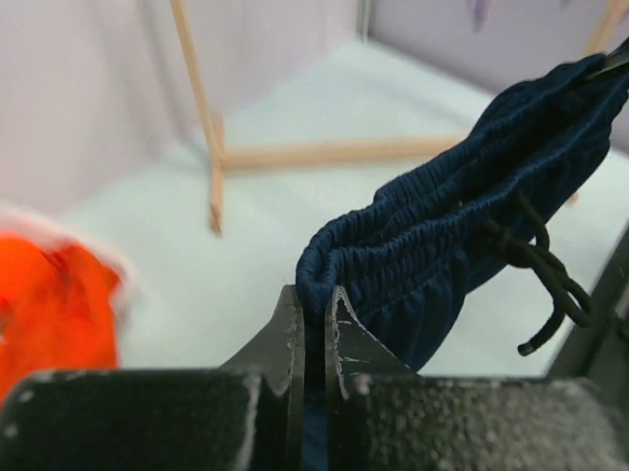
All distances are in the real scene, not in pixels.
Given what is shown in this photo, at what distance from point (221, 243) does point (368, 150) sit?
0.30 m

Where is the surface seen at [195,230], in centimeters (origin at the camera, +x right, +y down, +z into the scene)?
(-18.7, -0.8, 66.7)

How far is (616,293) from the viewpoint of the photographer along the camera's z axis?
0.61 metres

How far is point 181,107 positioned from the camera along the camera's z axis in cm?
75.2

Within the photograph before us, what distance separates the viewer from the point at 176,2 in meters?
0.52

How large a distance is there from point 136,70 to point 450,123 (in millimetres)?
570

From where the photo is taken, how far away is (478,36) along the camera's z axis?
33.59 inches

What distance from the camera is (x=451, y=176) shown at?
20.0 centimetres

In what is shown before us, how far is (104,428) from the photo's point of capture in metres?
0.03

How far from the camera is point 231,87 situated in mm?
812

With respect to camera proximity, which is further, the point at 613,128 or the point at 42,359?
the point at 613,128

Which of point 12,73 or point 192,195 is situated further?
point 192,195

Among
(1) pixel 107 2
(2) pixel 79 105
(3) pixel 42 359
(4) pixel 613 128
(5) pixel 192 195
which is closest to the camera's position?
(3) pixel 42 359

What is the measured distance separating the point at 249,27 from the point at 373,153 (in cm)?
32.1

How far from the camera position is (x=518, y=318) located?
1.895ft

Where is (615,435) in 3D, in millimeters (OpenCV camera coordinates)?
(23, 15, 31)

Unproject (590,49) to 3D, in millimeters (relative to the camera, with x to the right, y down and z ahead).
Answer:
(420, -284, 635)

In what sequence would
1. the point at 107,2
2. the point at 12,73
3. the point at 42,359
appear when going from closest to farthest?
1. the point at 42,359
2. the point at 12,73
3. the point at 107,2

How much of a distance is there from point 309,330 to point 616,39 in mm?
857

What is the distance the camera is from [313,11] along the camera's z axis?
0.87 metres

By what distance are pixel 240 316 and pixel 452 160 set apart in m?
0.44

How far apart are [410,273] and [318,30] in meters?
0.87

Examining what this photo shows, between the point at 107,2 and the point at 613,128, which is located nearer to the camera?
the point at 107,2
